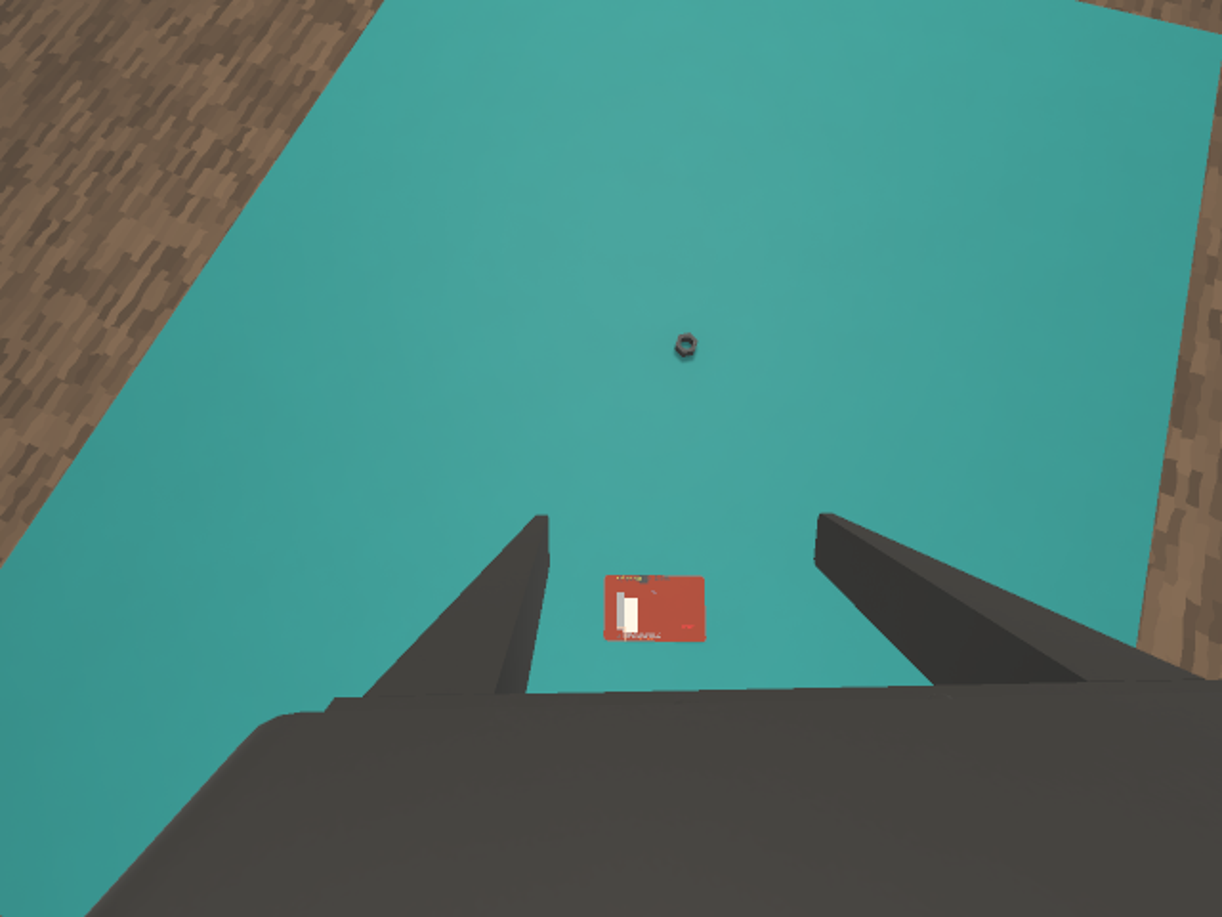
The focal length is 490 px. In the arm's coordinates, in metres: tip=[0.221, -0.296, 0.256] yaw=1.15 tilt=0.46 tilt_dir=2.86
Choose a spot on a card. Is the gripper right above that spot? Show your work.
Card: at (653, 608)
Going straight down, the gripper lands at: (648, 566)
Offset right in the image: about 0.003 m
Offset up in the image: about -0.035 m
Image right, in the arm's axes = (cos(yaw), sin(yaw)) = (cos(1.15), sin(1.15)) = (0.408, 0.913)
Image up, in the arm's axes = (-sin(yaw), cos(yaw)) = (-0.913, 0.408)
Move = offset right * image right + offset up * image up = 0.003 * (0.408, 0.913) + (-0.035) * (-0.913, 0.408) = (0.033, -0.012) m
Target = tip + move = (0.221, -0.296) + (0.033, -0.012) = (0.254, -0.308) m
Distance to move = sqrt(0.033^2 + (-0.012)^2) = 0.035 m
Lined up (within 0.02 m)? 0.035 >= 0.02, so no
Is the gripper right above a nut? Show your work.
Nut: at (686, 339)
Going straight down, the gripper lands at: (648, 566)
Offset right in the image: about 0.043 m
Offset up in the image: about 0.214 m
Image right, in the arm's axes = (cos(yaw), sin(yaw)) = (cos(1.15), sin(1.15)) = (0.408, 0.913)
Image up, in the arm's axes = (-sin(yaw), cos(yaw)) = (-0.913, 0.408)
Move = offset right * image right + offset up * image up = 0.043 * (0.408, 0.913) + 0.214 * (-0.913, 0.408) = (-0.178, 0.127) m
Target = tip + move = (0.221, -0.296) + (-0.178, 0.127) = (0.043, -0.169) m
Distance to move = sqrt((-0.178)^2 + 0.127^2) = 0.219 m
Lined up (within 0.02 m)? 0.219 >= 0.02, so no
